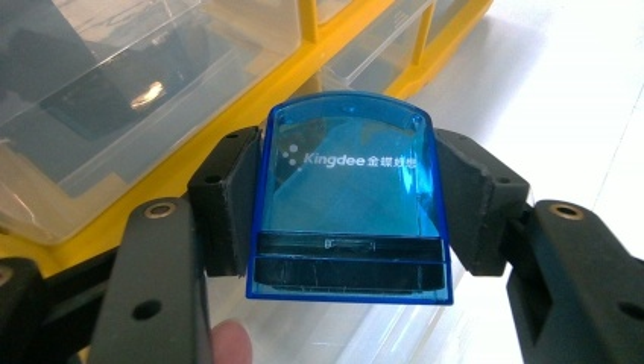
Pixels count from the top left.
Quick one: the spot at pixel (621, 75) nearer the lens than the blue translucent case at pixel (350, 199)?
No.
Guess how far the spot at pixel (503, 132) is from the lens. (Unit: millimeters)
258 mm.
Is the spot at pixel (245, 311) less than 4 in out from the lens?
No.
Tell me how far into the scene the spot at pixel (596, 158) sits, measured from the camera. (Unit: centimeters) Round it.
24 cm.
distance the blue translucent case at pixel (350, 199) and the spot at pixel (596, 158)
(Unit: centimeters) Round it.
25 cm.
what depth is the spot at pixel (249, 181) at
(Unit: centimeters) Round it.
9 cm.
